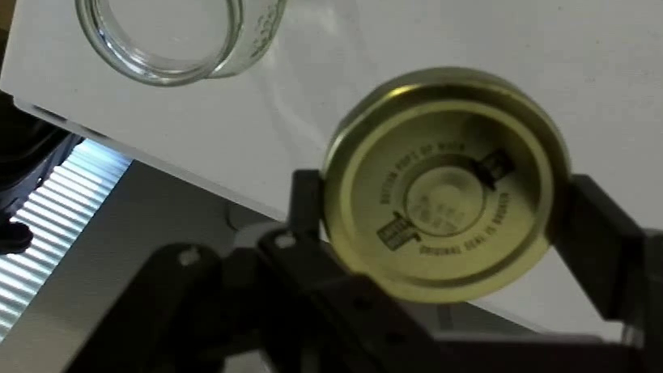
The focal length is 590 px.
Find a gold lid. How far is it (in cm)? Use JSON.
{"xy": [446, 169], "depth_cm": 15.3}
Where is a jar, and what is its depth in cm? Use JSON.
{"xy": [191, 22], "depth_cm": 38.5}
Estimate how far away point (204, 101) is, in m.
0.425
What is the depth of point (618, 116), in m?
0.400
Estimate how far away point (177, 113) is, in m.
0.431
